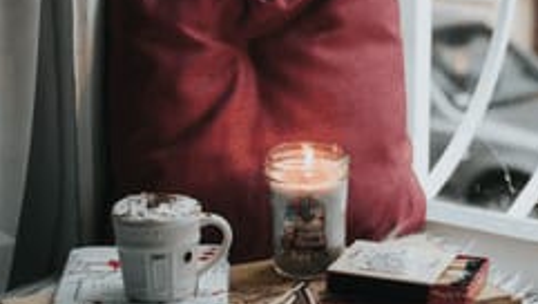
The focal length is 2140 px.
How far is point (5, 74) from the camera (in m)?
2.02
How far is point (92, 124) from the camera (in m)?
2.14
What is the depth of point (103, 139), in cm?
216.4
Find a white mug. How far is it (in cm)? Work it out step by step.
Pixel: (164, 244)
Opposite edges: (143, 193), (186, 296)
Size in pixels = √((186 − 143)² + (296 − 193)²) = 112 px
Real size ≈ 9.7 cm
Distance = focal length × real size ÷ size in pixels = 2140 × 9.7 ÷ 112 = 185.3 cm
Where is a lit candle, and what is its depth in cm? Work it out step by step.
Pixel: (306, 206)
Opposite edges: (306, 278), (309, 144)
Size in pixels = √((309 − 306)² + (278 − 144)²) = 134 px
Real size ≈ 12.6 cm
Distance = focal length × real size ÷ size in pixels = 2140 × 12.6 ÷ 134 = 201.2 cm
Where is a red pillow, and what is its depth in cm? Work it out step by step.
Pixel: (257, 70)
Opposite edges: (110, 3), (409, 146)
Size in pixels = √((409 − 110)² + (146 − 3)²) = 331 px
Real size ≈ 32.8 cm
Distance = focal length × real size ÷ size in pixels = 2140 × 32.8 ÷ 331 = 212.1 cm
